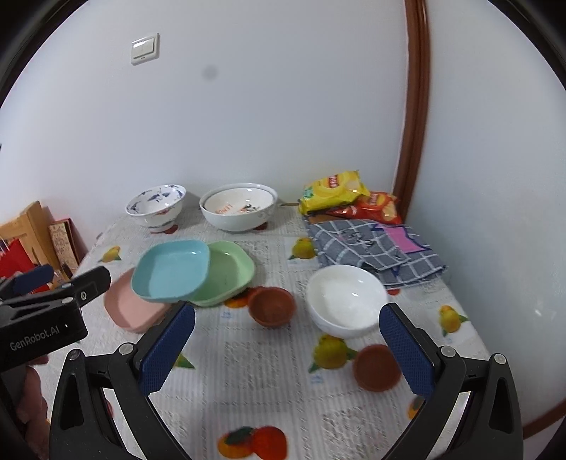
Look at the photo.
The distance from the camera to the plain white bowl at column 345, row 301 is 34.9 cm.
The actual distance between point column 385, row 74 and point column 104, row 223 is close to 107.2 cm.
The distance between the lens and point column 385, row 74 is 46.6 cm.
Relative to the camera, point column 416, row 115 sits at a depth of 50.9 cm.
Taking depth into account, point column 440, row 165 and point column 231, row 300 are 63.9 cm apart.
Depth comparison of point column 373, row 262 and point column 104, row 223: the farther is point column 104, row 223.
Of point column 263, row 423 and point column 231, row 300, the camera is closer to point column 263, row 423.
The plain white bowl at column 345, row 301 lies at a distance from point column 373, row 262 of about 9.6 cm.
